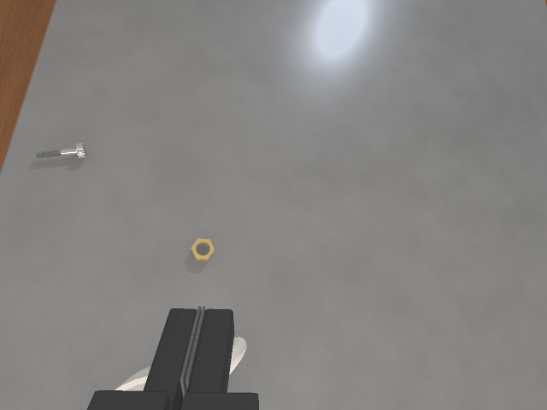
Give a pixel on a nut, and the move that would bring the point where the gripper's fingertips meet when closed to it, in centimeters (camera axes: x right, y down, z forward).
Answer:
[205,243], offset (-2.8, -1.3, 16.4)

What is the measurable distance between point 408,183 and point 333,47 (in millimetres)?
163

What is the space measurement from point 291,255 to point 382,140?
152 mm

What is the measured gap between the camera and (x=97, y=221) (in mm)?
304

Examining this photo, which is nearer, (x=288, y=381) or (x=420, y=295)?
(x=288, y=381)

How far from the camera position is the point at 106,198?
31.1cm

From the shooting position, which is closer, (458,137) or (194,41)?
(194,41)

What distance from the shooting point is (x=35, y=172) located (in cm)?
30.5

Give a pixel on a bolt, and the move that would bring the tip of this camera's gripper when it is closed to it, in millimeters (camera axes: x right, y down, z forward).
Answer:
(64, 152), offset (-139, -84, 161)

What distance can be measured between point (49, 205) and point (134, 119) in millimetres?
99

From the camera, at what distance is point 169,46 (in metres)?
0.366

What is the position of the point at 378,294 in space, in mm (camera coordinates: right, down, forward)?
(90, 77, 334)

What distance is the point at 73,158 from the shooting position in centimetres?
31.5

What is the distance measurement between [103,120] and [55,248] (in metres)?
0.113

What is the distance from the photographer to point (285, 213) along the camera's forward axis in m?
0.339

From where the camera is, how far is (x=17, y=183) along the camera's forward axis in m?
0.300

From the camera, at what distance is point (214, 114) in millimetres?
354

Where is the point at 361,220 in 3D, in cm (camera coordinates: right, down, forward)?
(7.9, 1.4, 35.2)

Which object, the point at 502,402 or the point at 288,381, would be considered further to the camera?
the point at 502,402
